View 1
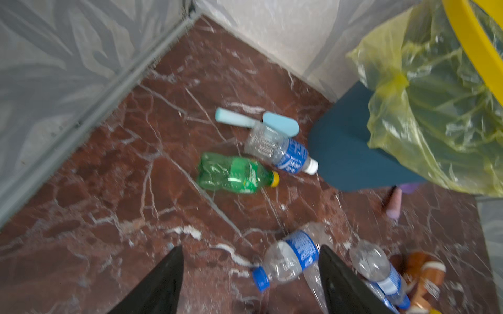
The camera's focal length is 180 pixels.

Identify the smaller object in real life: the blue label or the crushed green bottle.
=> The blue label.
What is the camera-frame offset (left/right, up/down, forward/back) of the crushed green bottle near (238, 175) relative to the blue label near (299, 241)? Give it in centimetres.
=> 10.7 centimetres left, 11.0 centimetres up, 0.8 centimetres back.
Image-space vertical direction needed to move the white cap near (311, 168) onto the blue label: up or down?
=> Down.
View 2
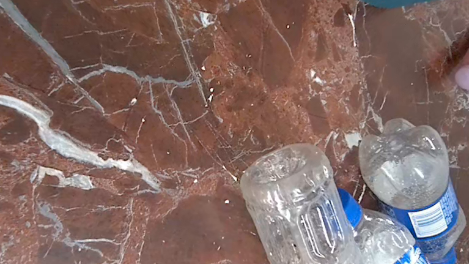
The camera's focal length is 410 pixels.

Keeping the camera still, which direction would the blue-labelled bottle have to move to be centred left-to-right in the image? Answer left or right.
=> Left.
